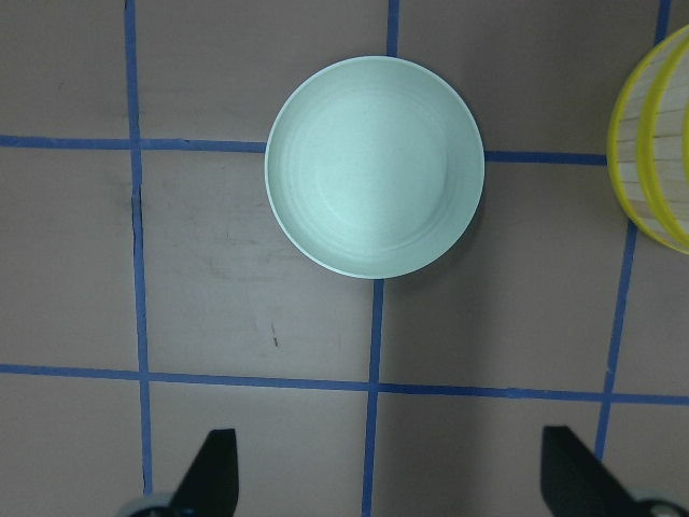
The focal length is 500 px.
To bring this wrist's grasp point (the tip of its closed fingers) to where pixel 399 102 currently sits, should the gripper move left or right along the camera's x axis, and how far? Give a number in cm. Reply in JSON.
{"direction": "right", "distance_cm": 3.5}

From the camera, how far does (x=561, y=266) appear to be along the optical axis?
490 millimetres

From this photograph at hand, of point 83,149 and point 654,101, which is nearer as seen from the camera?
point 654,101

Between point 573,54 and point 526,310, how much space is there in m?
0.24

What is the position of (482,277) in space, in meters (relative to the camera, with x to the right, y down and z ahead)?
(0.133, 0.020, 0.494)

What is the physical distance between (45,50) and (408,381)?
479 millimetres

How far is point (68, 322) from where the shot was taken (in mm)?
517

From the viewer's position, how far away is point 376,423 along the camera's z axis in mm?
528

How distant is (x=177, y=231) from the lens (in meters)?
0.50

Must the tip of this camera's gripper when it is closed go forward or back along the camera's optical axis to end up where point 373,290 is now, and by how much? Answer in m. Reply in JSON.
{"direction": "forward", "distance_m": 0.340}

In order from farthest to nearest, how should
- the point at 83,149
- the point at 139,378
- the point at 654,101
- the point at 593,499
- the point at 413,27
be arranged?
the point at 139,378 > the point at 83,149 > the point at 413,27 > the point at 654,101 > the point at 593,499

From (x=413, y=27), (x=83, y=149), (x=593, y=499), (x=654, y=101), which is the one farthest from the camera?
(x=83, y=149)

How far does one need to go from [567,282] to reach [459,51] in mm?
246

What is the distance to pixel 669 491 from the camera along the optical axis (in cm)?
53.2

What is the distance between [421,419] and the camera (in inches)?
20.68

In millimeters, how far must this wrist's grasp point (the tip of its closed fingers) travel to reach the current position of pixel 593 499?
64

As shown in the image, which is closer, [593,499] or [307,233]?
[593,499]

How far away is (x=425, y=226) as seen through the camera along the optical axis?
0.48m

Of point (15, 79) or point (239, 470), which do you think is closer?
point (15, 79)

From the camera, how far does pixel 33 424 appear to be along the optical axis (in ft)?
1.77

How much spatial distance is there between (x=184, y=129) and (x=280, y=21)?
0.14m

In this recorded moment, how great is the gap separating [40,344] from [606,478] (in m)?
0.56

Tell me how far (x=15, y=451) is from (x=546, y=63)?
0.68m

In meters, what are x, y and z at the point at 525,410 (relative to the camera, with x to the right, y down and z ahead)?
(0.184, 0.160, 0.519)

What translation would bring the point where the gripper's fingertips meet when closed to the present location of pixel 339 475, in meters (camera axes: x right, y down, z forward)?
(-0.022, 0.178, 0.380)

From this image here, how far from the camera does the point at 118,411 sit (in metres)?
0.54

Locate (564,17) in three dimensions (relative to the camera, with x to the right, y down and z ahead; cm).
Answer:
(19.4, -21.6, 44.8)
